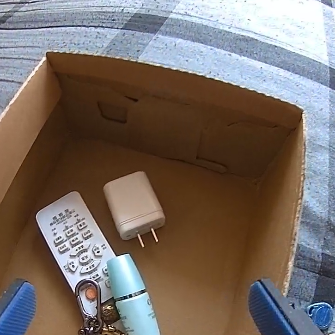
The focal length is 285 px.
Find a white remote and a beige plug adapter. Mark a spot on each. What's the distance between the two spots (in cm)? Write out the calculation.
White remote: pixel (76, 238), depth ≈ 23.6 cm
Beige plug adapter: pixel (133, 205), depth ≈ 24.3 cm
Gap across the image ≈ 5.6 cm
Depth gap = 24.3 - 23.6 = 0.7 cm
Straight-line distance = √(gap across the image² + depth gap²) = √(5.6² + 0.7²) = 5.6 cm
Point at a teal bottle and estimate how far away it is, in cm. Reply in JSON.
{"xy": [138, 312], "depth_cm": 19.8}
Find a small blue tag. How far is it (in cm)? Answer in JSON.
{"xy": [320, 314], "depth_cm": 21.7}
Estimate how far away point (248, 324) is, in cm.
17.2
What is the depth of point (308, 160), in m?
0.282
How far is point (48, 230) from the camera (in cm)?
23.9
